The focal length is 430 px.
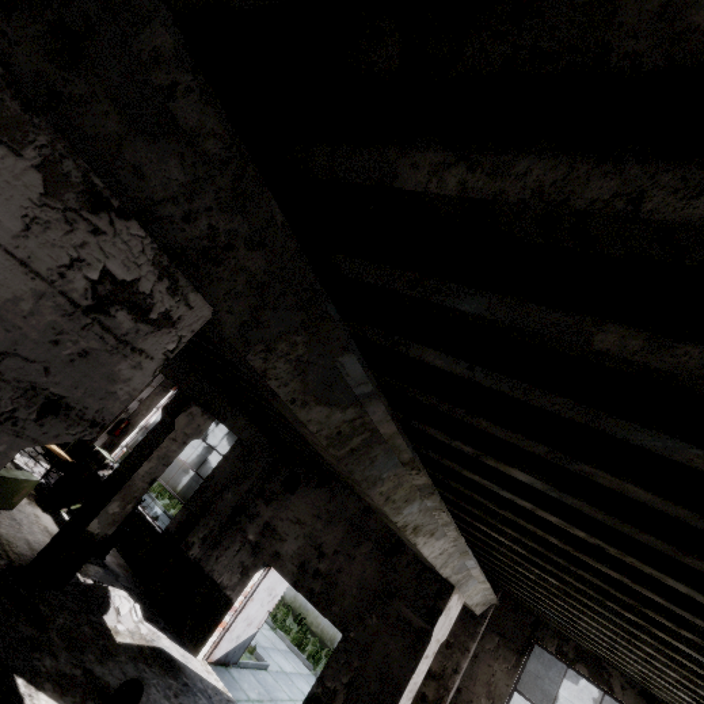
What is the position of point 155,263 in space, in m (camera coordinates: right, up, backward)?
(-0.59, 0.27, -1.31)

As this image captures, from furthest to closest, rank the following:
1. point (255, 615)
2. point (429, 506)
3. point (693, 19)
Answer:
point (255, 615), point (429, 506), point (693, 19)

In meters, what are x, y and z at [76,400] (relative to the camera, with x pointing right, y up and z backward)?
(-0.79, -0.14, -1.27)

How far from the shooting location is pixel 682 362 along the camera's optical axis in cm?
118

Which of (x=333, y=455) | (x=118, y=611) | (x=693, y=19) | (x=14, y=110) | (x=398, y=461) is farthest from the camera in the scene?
(x=118, y=611)

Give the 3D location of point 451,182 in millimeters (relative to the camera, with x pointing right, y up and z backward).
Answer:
(274, 468, -1175)

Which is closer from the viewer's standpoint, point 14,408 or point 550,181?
point 550,181

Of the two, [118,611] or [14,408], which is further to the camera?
[118,611]

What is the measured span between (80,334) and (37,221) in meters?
0.31

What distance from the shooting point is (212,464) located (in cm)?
2489

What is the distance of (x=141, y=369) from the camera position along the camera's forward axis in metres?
1.39

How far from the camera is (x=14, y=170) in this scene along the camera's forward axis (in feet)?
3.27

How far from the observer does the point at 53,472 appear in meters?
12.2

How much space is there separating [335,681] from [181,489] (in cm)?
1893

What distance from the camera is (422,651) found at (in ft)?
17.1

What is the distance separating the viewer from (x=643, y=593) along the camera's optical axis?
9.87 feet

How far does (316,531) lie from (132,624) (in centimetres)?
391

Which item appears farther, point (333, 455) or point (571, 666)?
point (571, 666)

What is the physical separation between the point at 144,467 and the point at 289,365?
25.6 feet

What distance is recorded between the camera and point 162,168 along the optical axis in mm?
1295

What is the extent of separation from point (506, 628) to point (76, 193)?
30.0 ft

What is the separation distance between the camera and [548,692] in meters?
14.5

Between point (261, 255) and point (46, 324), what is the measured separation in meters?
0.72
